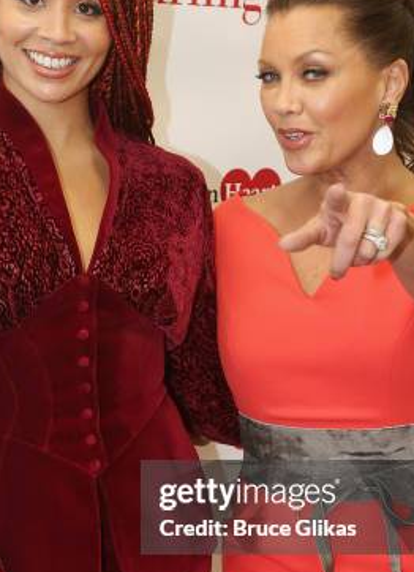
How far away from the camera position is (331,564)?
1.52m

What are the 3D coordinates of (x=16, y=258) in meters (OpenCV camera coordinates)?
(-0.23, -0.03, 1.38)

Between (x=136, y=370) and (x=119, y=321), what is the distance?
0.08m

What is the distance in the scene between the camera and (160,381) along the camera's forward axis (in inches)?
62.1

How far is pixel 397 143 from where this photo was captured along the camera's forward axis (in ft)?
5.53

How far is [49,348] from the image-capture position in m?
1.40

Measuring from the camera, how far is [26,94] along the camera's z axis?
1.46 metres

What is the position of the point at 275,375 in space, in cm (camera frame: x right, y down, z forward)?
(9, 12, 155)

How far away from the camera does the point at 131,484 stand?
1480mm

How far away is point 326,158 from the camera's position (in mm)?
1537

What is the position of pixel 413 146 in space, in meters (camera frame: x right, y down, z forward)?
(0.31, -0.21, 1.71)

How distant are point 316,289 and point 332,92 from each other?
0.26m

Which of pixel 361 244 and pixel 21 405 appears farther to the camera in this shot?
pixel 21 405

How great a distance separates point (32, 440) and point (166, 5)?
1037 mm

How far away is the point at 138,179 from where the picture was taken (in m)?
1.52

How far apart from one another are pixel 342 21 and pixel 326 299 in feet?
1.19

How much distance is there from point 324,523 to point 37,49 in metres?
0.72

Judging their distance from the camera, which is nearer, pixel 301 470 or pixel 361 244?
pixel 361 244

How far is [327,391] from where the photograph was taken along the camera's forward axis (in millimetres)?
1525

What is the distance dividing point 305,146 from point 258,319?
244 millimetres
